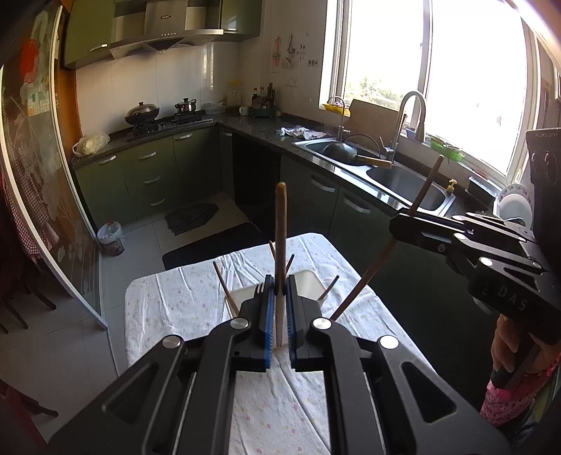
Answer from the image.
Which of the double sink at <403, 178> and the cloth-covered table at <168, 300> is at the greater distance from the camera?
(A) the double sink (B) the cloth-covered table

A

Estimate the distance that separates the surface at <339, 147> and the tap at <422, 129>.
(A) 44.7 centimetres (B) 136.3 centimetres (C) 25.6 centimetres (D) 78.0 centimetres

A

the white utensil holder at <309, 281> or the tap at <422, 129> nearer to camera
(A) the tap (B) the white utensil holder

B

